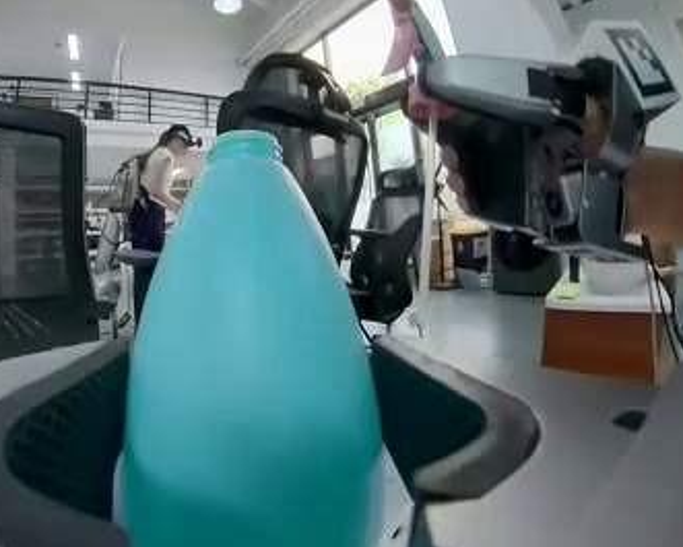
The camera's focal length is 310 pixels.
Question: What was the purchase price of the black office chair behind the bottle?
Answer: The price of the chair cannot be determined from the photo.

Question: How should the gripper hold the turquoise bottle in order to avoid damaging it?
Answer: It should hold the body of the bottle with firm but gentle, even pressure from both jaws.

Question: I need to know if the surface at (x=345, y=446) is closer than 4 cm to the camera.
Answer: Nope.

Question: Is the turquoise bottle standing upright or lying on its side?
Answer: Standing upright

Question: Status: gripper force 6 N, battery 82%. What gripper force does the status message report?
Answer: The status message reports a gripper force of 6 N.

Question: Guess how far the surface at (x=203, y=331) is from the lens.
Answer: 8.2 cm.

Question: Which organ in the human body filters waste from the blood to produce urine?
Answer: The kidney

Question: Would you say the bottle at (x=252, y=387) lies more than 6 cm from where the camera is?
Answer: Yep.

